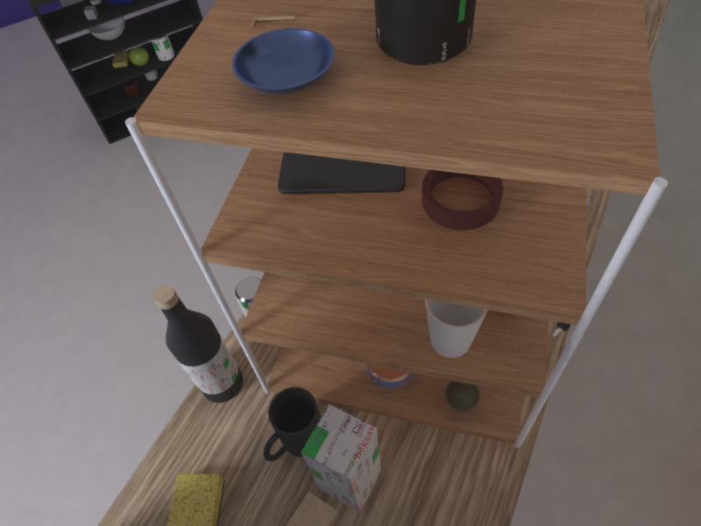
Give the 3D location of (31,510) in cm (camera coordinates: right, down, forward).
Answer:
(-94.4, 73.3, 161.4)

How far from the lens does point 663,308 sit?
1.84 meters

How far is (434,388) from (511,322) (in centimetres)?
22.2

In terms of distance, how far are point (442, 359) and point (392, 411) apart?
210 millimetres

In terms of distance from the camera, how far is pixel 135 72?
2414 mm

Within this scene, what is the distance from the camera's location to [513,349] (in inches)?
29.60

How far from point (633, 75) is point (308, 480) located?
2.376 feet

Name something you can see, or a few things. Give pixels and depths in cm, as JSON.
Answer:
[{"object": "mug", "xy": [292, 418], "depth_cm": 93.4}, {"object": "bowl", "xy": [283, 60], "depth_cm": 50.9}, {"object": "ball", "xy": [462, 396], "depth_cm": 86.7}]

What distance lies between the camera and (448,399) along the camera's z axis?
2.898 feet

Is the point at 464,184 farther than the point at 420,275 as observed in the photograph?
Yes

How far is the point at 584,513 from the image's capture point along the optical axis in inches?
58.87

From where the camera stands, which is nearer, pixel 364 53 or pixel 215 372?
pixel 364 53

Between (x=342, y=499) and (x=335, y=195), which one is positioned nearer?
(x=335, y=195)

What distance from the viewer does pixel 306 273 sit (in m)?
0.61

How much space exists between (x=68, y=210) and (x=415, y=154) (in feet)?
7.48

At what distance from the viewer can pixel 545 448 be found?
5.261 feet

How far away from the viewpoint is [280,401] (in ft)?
2.84

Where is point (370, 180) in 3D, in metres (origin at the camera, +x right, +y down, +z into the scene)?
(0.025, -0.103, 0.678)
